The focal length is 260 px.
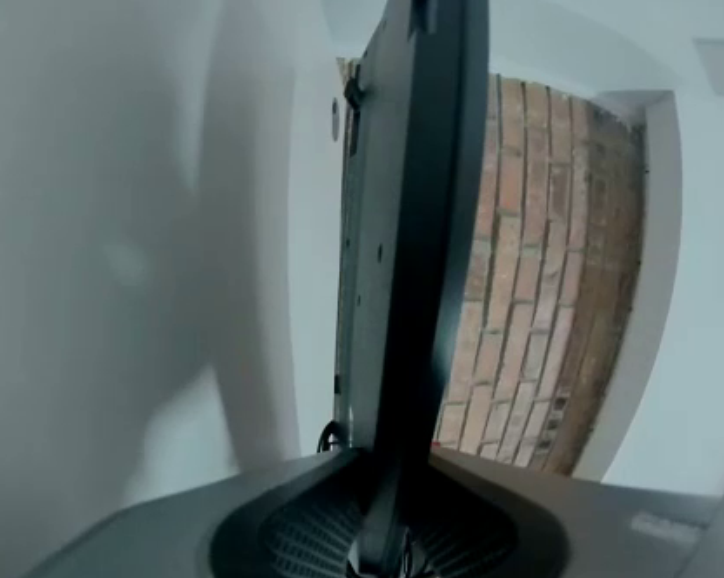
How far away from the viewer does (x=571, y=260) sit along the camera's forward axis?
51.1cm

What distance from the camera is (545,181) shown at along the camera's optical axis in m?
0.49

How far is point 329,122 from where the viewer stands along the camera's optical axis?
36.9 cm

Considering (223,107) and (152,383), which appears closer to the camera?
(152,383)

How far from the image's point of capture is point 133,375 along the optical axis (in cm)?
7.7

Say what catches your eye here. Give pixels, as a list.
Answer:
- keyboard (422, 195)

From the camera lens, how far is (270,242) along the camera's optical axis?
0.21m

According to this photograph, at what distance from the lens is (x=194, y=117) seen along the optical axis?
4.12 inches

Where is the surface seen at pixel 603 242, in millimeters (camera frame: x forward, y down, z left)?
(500, -131, -578)

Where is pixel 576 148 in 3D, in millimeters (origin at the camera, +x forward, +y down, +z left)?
(476, -343, -488)

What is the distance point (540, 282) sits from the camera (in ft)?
1.71

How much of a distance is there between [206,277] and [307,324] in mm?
203

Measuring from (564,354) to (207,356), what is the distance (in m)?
0.73

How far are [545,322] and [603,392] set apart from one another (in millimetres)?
338

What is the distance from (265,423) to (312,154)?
0.974 feet

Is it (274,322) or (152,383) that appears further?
(274,322)

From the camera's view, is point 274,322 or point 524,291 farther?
point 524,291

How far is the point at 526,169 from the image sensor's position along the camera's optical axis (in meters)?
0.49
